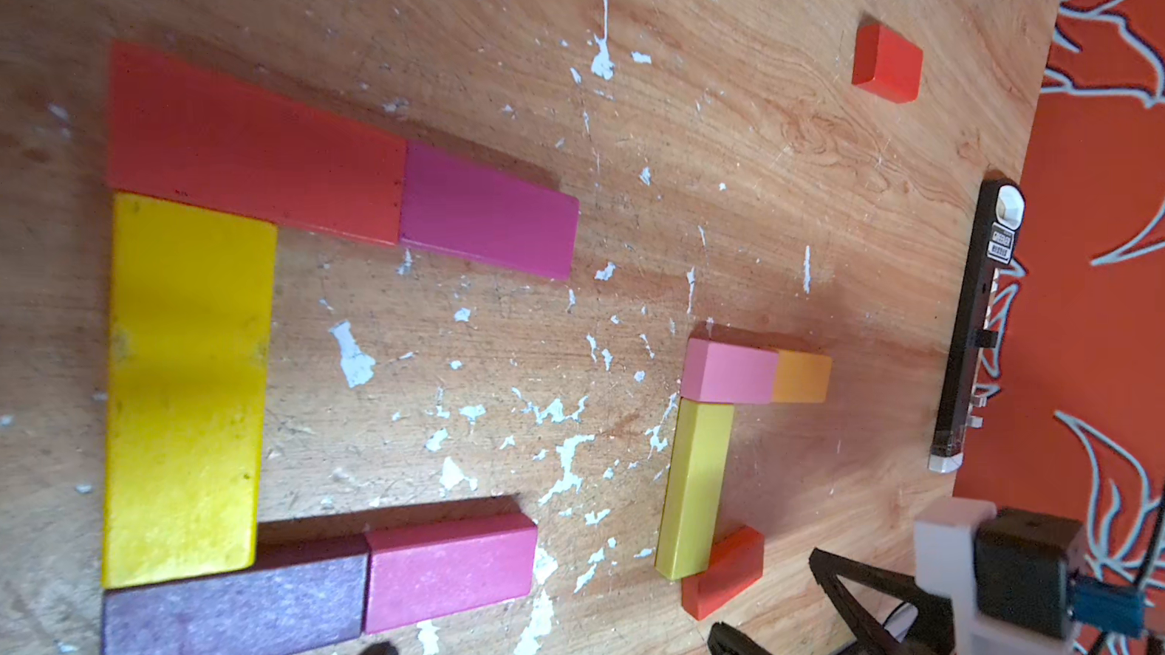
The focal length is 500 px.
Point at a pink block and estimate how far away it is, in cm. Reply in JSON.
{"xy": [445, 568], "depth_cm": 17.5}
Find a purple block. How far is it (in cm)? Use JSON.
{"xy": [475, 214], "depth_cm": 16.0}
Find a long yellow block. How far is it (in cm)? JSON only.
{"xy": [194, 261], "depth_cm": 12.0}
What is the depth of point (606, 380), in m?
0.225
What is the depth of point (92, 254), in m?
0.119
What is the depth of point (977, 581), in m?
0.199
